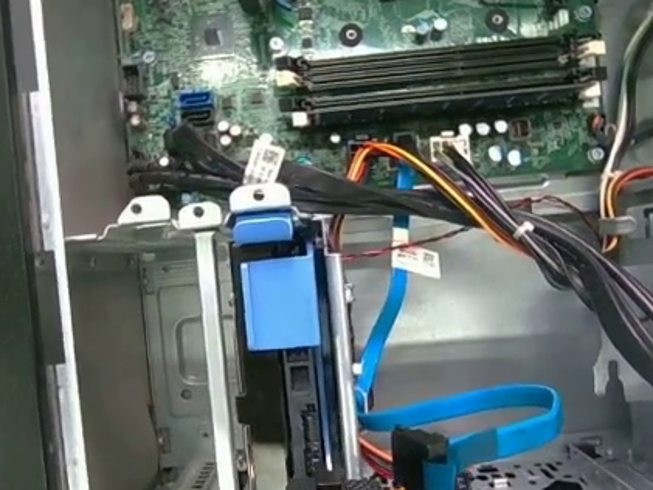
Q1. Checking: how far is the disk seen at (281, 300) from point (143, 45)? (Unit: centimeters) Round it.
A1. approx. 21 centimeters

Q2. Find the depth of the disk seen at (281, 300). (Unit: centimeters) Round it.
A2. approx. 18 centimeters

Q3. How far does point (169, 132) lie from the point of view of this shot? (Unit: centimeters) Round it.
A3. approx. 29 centimeters

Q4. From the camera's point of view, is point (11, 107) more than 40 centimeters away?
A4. no

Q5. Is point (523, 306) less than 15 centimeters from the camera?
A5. no

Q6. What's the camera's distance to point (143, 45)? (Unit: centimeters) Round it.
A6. approx. 32 centimeters

